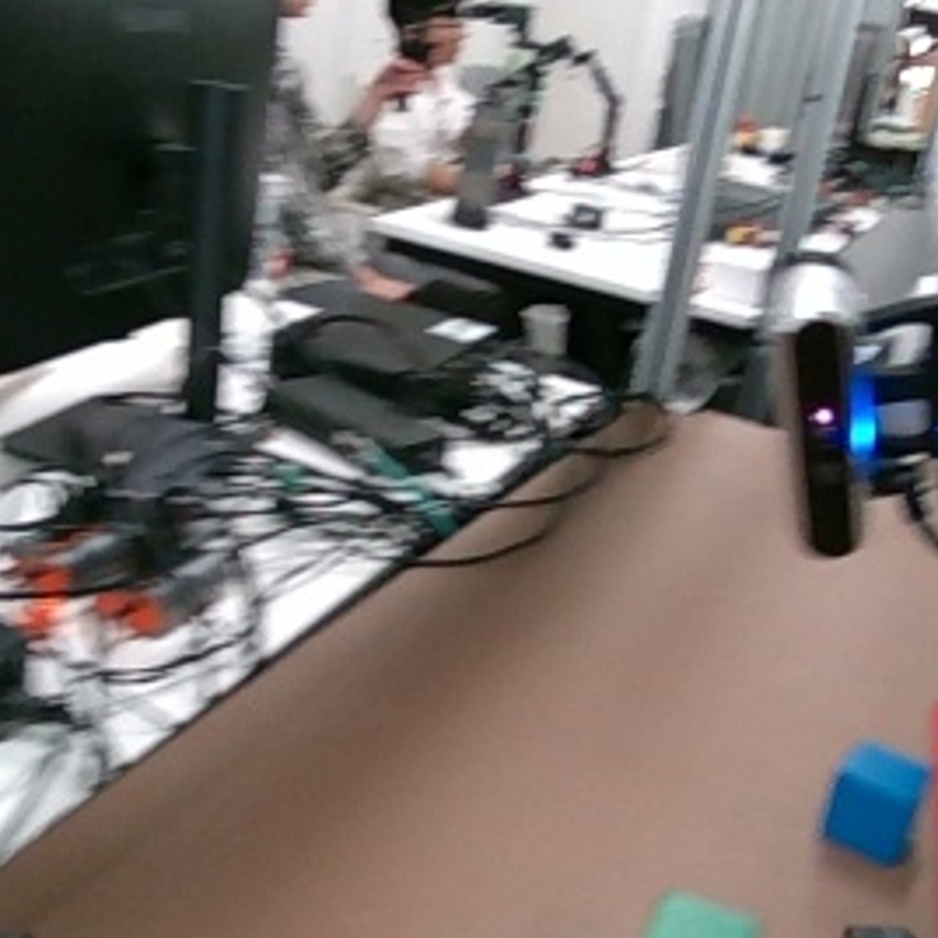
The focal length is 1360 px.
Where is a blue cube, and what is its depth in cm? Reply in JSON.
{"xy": [880, 789], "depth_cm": 79.7}
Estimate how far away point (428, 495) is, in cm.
120.2
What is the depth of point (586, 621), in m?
1.044
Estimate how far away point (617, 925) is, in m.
0.714
